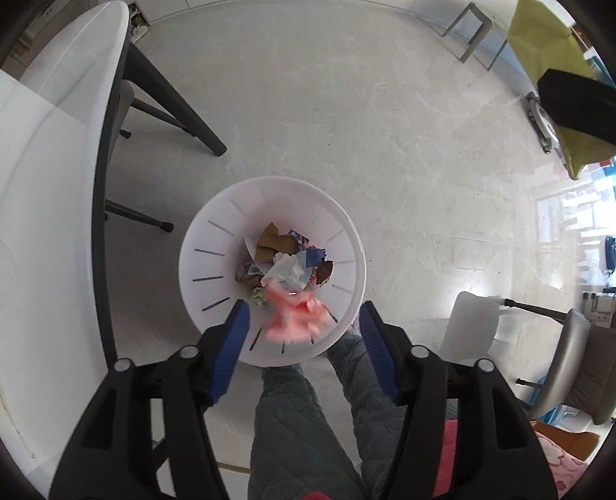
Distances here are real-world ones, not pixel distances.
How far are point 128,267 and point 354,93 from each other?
115.7 centimetres

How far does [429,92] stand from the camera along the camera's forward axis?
0.80 m

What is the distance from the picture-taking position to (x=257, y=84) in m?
0.79

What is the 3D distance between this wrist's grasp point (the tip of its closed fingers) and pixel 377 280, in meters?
0.69

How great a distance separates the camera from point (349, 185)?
776 mm

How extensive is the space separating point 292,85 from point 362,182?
19.69 inches

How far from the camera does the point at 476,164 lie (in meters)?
0.79

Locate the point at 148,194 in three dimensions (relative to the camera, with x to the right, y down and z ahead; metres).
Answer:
(-0.602, -0.222, 0.759)

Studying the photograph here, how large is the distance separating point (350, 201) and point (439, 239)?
370 millimetres

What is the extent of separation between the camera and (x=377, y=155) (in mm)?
783

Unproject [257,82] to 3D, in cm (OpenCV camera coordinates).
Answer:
(-18.9, -70.3, 78.8)

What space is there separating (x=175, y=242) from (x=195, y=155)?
1.087ft

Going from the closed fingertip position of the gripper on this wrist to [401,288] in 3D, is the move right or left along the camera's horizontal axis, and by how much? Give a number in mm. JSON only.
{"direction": "right", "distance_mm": 346}

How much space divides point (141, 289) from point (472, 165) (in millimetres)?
1475

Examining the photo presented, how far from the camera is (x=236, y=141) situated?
0.78 m

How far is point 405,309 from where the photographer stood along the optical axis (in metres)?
0.77

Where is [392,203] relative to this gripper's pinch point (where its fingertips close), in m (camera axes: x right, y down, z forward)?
(0.313, -0.201, 0.647)

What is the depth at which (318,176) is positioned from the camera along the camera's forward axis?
0.78 m

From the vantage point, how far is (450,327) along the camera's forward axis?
2.460 ft

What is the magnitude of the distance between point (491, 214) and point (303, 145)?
85.7 centimetres

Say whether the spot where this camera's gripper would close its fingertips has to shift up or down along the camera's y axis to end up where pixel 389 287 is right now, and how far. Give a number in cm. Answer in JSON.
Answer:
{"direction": "down", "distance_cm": 9.1}

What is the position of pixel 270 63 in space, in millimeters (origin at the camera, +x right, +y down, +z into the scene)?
(-142, -824, 792)
